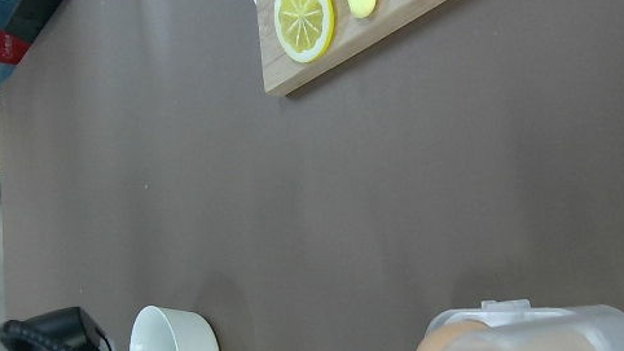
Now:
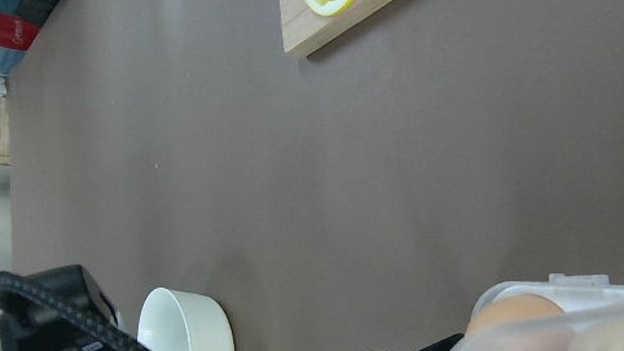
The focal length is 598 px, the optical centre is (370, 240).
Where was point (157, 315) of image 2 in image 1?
[147, 331]
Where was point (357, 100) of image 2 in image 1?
[332, 138]
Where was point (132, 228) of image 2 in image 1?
[123, 245]
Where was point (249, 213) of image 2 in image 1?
[234, 236]
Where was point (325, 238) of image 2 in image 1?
[304, 263]
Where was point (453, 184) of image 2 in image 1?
[416, 220]
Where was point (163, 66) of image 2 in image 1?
[152, 92]
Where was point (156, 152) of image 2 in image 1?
[145, 173]
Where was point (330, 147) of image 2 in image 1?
[308, 179]
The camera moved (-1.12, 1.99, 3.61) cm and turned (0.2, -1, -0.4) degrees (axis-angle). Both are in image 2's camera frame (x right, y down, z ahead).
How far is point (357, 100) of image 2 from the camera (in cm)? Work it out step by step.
In image 1: (332, 138)
Lens distortion: small
With the camera's turn undone = (332, 138) rotated by (-0.2, 1, 0.4) degrees = (343, 140)
Disparity in y = 140 - 100 = 40 px
Pixels from centre = 140 - 240 = -100 px
Depth = (focal length · move down - pixels from centre · move ahead) / disparity = (598 · 1.99 - (-100) · 3.61) / 40 = (1190.02 - (-361)) / 40 = 1551.02 / 40 = 38.8 cm
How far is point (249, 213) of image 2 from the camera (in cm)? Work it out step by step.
In image 1: (234, 236)
Lens distortion: small
With the camera's turn undone = (234, 236) rotated by (-0.2, 1, 0.4) degrees = (245, 237)
Disparity in y = 237 - 213 = 24 px
Pixels from centre = 237 - 240 = -3 px
Depth = (focal length · move down - pixels from centre · move ahead) / disparity = (598 · 1.99 - (-3) · 3.61) / 24 = (1190.02 - (-10.83)) / 24 = 1200.85 / 24 = 50.0 cm
